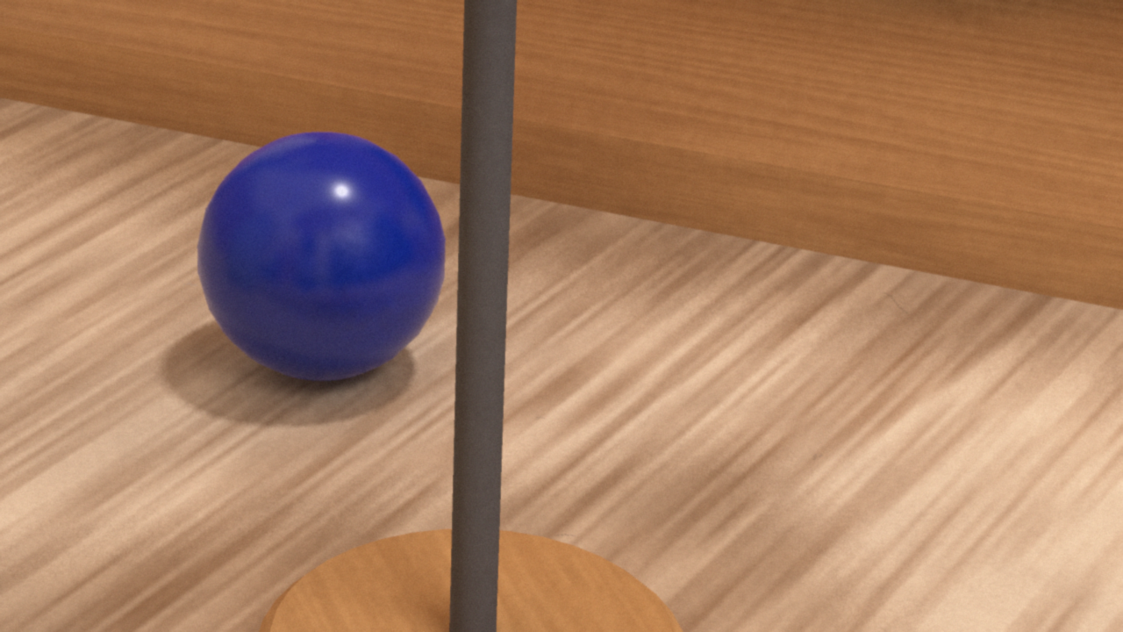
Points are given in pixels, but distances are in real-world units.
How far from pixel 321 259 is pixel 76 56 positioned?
13.0 cm

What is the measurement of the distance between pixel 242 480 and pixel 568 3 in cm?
17.2

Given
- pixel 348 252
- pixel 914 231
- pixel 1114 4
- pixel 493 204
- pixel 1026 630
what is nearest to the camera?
pixel 493 204

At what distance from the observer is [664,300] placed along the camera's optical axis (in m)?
0.502

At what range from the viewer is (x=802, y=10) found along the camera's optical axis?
0.584 meters

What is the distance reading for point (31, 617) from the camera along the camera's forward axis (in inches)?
16.08

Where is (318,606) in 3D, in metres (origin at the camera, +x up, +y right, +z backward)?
(-0.040, -0.033, -0.399)

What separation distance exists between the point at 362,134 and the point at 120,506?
128 millimetres

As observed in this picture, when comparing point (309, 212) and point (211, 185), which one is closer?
point (309, 212)

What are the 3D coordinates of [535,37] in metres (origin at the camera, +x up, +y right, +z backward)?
(0.054, -0.005, -0.566)

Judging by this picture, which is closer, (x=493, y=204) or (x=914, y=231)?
(x=493, y=204)

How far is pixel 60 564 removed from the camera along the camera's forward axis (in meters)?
0.421

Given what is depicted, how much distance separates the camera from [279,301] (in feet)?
1.476

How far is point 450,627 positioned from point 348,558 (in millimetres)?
24

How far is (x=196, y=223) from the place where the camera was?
522 mm

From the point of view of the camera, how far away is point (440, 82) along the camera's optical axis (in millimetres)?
544

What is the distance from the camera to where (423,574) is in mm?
407
